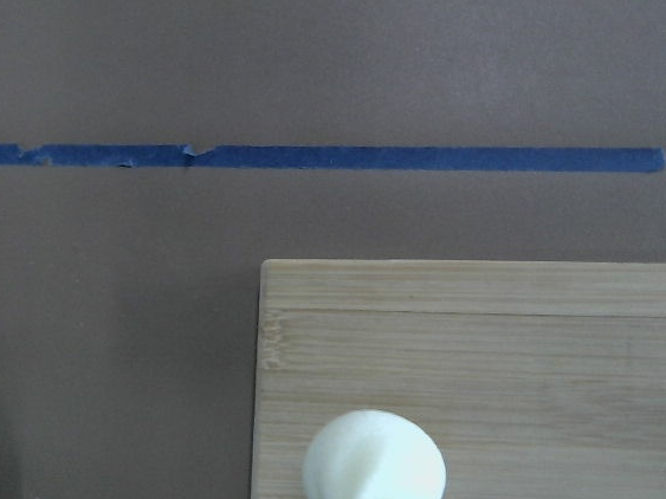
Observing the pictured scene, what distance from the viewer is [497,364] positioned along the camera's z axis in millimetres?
202

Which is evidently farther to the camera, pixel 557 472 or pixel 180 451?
pixel 180 451

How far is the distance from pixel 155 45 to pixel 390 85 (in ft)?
0.358

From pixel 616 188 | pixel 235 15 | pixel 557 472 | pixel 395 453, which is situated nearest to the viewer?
pixel 395 453

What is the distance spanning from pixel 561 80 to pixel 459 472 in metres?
0.163

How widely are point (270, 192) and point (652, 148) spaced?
0.521ft

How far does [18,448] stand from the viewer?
0.757 feet

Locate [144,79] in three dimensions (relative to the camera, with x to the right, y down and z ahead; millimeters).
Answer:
(-85, -77, 246)

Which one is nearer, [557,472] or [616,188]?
[557,472]

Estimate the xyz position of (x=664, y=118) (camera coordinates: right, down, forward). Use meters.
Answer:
(0.136, -0.054, 0.225)

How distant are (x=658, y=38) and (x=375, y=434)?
0.669 ft

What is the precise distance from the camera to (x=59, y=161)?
0.804ft

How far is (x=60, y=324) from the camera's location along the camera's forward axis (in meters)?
0.236

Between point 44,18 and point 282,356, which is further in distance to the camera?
point 44,18

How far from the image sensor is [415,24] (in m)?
0.239

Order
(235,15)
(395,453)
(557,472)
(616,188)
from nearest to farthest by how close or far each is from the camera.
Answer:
(395,453) → (557,472) → (616,188) → (235,15)

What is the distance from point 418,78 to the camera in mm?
236

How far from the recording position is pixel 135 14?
0.823 feet

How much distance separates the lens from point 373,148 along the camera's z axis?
23.4 centimetres

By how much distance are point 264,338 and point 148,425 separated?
65 mm

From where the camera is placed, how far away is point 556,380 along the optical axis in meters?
0.199

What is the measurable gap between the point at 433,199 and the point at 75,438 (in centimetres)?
18.0

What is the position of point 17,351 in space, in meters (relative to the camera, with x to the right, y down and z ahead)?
(-0.137, 0.044, 0.236)
